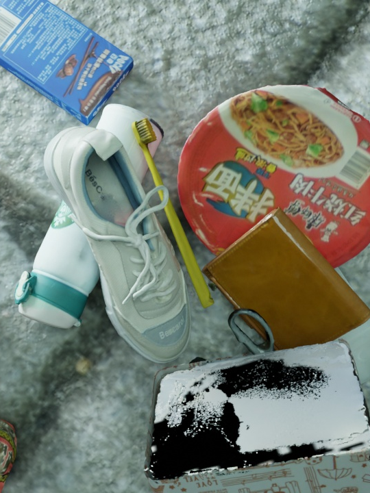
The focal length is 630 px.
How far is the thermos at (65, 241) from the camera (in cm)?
61.9
